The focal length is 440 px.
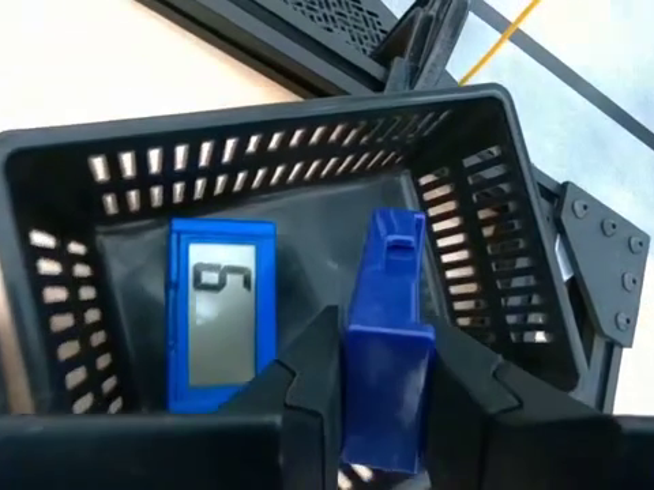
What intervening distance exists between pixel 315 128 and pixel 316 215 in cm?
5.3

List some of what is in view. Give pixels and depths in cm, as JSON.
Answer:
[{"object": "blue block", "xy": [384, 327], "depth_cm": 7.9}]

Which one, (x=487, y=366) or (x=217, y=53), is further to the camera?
(x=217, y=53)

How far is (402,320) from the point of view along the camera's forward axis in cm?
8.2

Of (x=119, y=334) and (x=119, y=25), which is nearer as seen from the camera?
(x=119, y=334)

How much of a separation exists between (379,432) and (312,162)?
4.01 inches

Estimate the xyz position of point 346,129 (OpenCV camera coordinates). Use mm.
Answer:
(6, -38, 145)

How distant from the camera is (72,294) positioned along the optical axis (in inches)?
4.77

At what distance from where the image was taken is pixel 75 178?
4.58 inches

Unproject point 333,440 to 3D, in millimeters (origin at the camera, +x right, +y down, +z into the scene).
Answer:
(1, 31, 71)

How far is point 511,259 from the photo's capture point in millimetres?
176

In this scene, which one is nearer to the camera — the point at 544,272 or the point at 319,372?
the point at 319,372

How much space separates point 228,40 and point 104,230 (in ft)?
0.300

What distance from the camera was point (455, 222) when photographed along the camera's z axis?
196mm

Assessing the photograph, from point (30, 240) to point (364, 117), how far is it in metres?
0.098

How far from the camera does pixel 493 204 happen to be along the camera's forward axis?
17.8 cm

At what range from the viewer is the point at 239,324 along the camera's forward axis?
14.7 cm

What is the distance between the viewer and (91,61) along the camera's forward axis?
160mm
